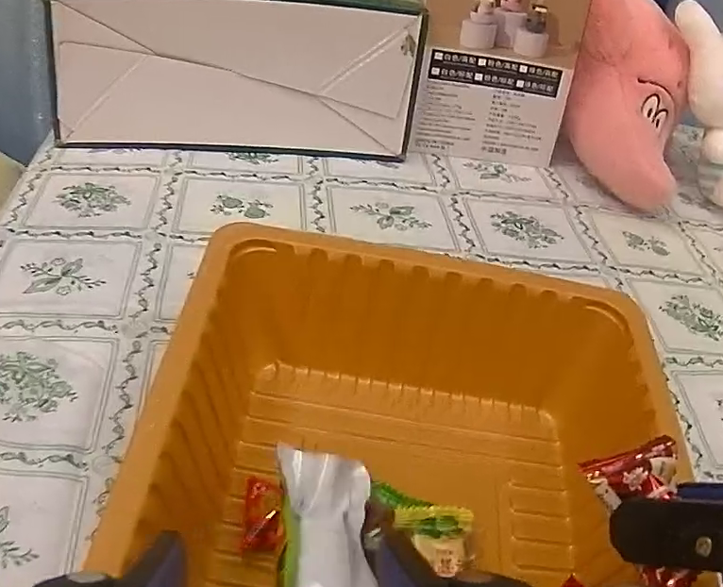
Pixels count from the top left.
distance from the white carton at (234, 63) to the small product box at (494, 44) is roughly 20 centimeters
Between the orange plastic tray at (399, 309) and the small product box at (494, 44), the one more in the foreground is the orange plastic tray.
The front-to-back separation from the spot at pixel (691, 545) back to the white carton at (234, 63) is 32 centimeters.
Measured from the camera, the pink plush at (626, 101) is 56 centimeters away.
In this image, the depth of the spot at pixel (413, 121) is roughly 55 centimeters.
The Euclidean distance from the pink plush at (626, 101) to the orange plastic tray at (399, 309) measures 35 centimeters.
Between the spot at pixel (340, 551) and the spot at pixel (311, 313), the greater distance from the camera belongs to the spot at pixel (311, 313).
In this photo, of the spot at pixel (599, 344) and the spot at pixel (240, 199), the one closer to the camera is the spot at pixel (599, 344).
